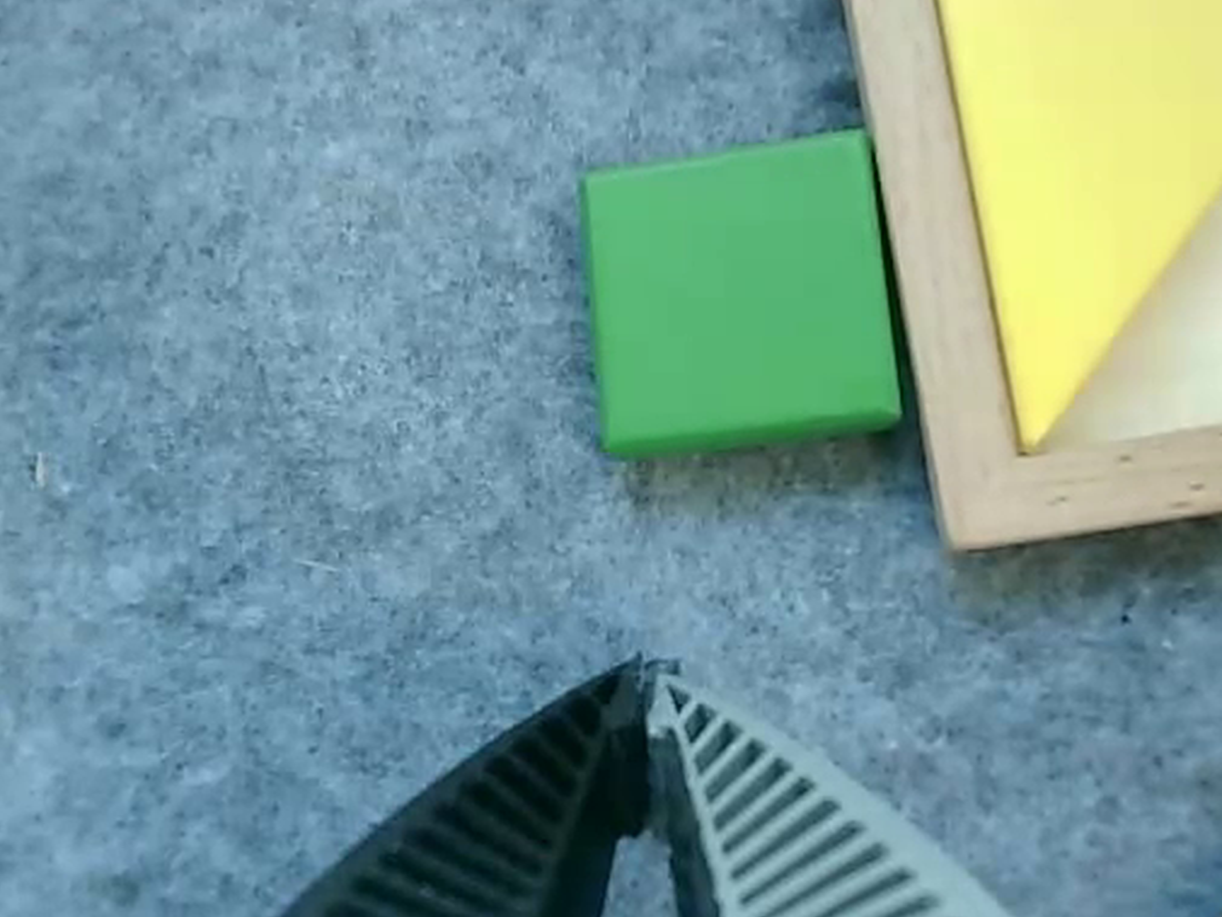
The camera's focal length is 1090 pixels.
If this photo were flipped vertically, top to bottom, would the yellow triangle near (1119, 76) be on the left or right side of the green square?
Right
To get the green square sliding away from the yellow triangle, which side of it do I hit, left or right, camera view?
Right
